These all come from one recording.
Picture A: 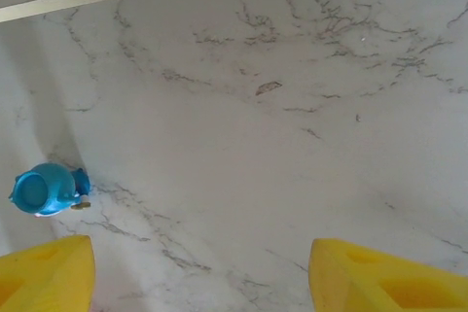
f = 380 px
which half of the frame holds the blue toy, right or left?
left
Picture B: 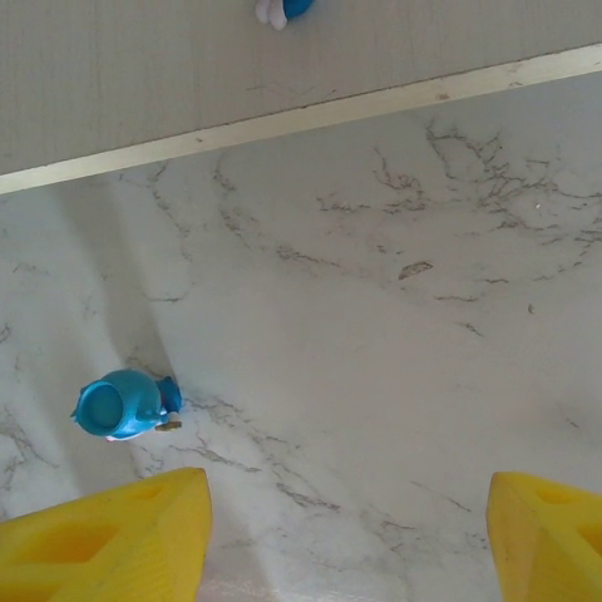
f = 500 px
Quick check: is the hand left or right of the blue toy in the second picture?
right
